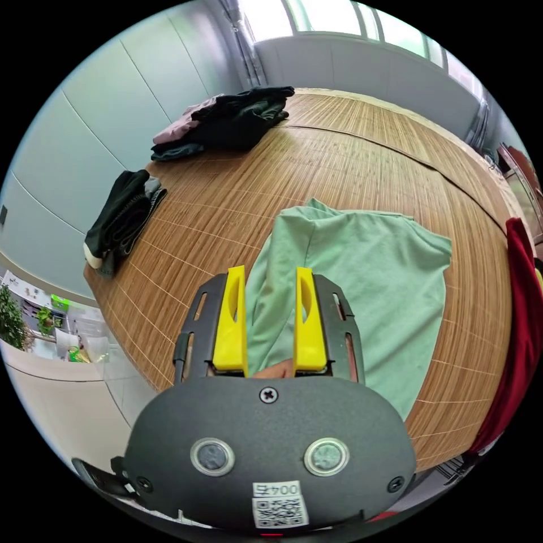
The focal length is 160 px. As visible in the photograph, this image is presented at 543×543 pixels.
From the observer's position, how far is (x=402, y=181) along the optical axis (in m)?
0.288

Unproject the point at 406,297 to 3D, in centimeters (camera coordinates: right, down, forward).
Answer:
(22.0, 3.7, 20.2)

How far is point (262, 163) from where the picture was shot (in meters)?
0.375

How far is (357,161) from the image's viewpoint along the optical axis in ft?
1.070

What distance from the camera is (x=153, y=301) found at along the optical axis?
29.6cm

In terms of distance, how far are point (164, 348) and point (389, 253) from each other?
46.4 cm

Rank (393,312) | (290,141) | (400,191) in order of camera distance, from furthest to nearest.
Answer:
(290,141), (400,191), (393,312)

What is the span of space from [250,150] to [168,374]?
0.643 metres

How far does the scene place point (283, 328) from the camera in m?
0.210

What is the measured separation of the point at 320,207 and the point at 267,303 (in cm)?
19.6

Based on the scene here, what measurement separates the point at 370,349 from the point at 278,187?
0.367m

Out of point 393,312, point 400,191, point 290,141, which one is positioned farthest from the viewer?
point 290,141

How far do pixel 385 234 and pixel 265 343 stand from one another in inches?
10.78

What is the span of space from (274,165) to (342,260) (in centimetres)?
31.6

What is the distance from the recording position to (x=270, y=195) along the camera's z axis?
0.328 m

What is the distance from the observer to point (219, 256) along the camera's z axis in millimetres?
300

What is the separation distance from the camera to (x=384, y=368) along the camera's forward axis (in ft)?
0.594

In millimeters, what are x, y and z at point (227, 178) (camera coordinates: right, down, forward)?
(-128, -268, 380)

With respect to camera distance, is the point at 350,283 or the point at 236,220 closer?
the point at 350,283

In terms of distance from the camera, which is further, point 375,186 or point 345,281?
point 375,186

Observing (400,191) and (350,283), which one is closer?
(350,283)

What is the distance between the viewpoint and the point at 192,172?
1.432ft

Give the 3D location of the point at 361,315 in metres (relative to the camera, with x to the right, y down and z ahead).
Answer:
(0.131, 0.060, 0.207)
